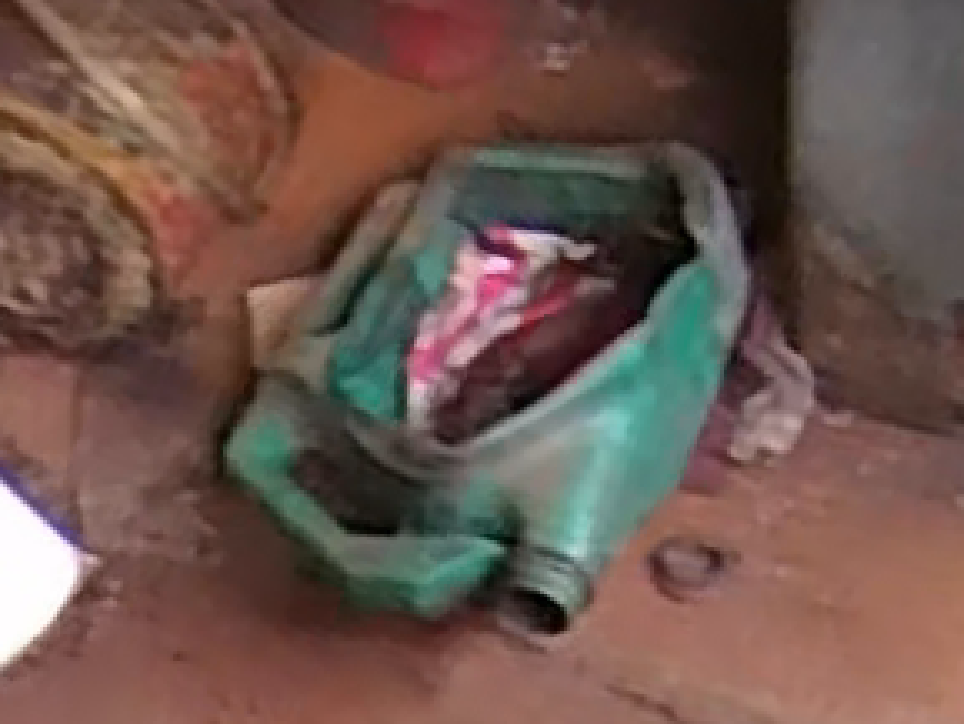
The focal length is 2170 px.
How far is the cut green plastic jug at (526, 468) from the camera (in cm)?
115.2
